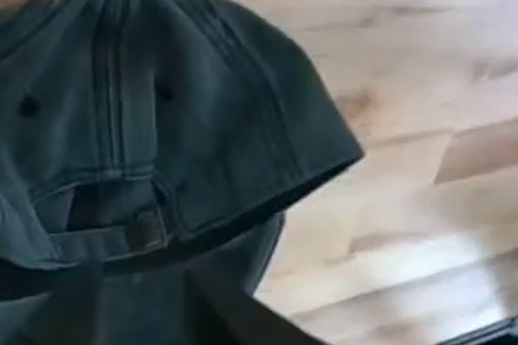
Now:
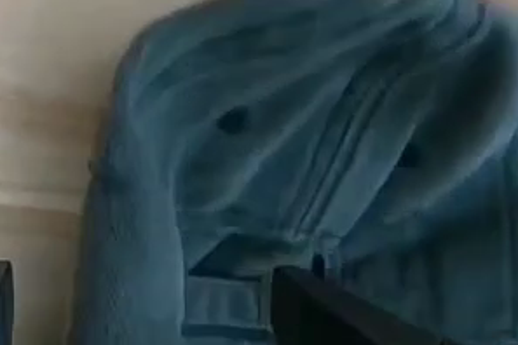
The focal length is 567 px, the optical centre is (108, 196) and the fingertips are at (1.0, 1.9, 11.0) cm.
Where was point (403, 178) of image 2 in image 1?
[173, 108]
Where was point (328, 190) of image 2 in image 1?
[117, 132]
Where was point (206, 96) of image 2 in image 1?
out of view
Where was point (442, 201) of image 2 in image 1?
[215, 116]
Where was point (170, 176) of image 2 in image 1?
[7, 163]
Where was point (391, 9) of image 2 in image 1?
[63, 3]
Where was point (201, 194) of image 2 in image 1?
[37, 167]
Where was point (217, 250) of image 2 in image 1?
[74, 204]
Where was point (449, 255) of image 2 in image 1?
[233, 150]
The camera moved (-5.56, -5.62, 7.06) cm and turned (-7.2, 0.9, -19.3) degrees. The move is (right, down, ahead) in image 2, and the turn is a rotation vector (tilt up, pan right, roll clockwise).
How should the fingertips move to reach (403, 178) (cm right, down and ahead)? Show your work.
Same point in image 1: (173, 108)
Lens distortion: small
Corrected for the turn = (173, 108) rotated by (7.2, -0.9, 19.3) degrees = (204, 61)
Parallax in x = 204 - 403 = -199 px
Pixels from centre = 204 - 108 = 96 px
Depth = (focal length · move right - pixels from centre · move ahead) / parallax = (567 · (-5.56) - 96 · 7.06) / (-199) = (-3152.52 - 677.76) / (-199) = -3830.28 / (-199) = 19.2 cm
Right of the camera = (x - centre x) · depth / focal length = (403 - 108) · 19.2 / 567 = 10.0 cm
Down from the camera = (y - centre y) · depth / focal length = (178 - 196) · 19.2 / 567 = -0.6 cm
From the fingertips = (right, down, depth) - fingertips = (10.0, -0.6, 19.2) - (1.0, 1.9, 11.0) = (9.0, -2.5, 8.2) cm
Between the fingers? no
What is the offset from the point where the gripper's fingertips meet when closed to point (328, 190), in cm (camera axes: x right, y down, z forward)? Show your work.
Same point in image 1: (117, 132)
Lens distortion: small
Corrected for the turn = (117, 132) rotated by (7.2, -0.9, 19.3) degrees = (142, 65)
Parallax in x = 142 - 328 = -186 px
Pixels from centre = 142 - 108 = 34 px
Depth = (focal length · move right - pixels from centre · move ahead) / parallax = (567 · (-5.56) - 34 · 7.06) / (-186) = (-3152.52 - 240.04) / (-186) = -3392.56 / (-186) = 18.2 cm
Right of the camera = (x - centre x) · depth / focal length = (328 - 108) · 18.2 / 567 = 7.1 cm
Down from the camera = (y - centre y) · depth / focal length = (190 - 196) · 18.2 / 567 = -0.2 cm
From the fingertips = (right, down, depth) - fingertips = (7.1, -0.2, 18.2) - (1.0, 1.9, 11.0) = (6.1, -2.1, 7.2) cm
Between the fingers? no
